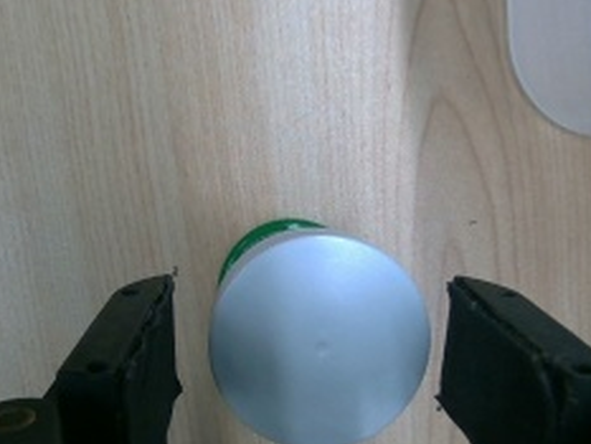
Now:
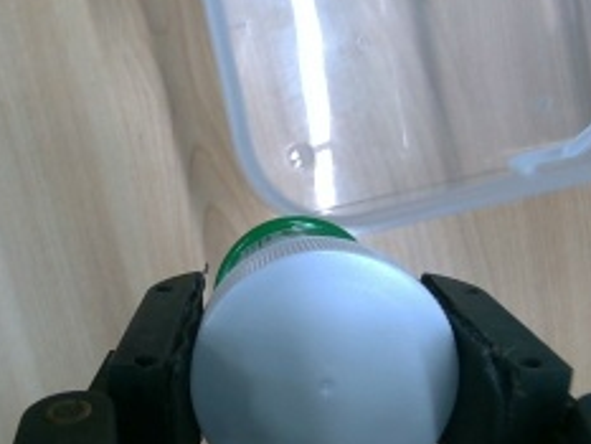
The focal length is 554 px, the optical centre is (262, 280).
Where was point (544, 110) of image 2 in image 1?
out of view
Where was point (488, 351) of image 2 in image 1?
on the gripper
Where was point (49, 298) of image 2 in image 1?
[134, 228]
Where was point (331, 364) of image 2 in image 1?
moved
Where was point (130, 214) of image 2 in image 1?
[298, 93]
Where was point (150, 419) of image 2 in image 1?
on the gripper
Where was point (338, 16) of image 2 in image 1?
out of view
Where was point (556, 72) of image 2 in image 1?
out of view
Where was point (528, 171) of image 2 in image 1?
out of view
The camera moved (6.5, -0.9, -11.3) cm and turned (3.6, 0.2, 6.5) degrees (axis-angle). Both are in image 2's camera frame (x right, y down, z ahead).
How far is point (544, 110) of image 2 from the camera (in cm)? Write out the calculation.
Match in image 1: out of view, so can't triangulate
Estimated depth ≈ 26.6 cm
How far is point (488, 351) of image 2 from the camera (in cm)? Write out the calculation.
Match in image 1: it moves with the camera, so can't triangulate
Estimated depth ≈ 7.7 cm
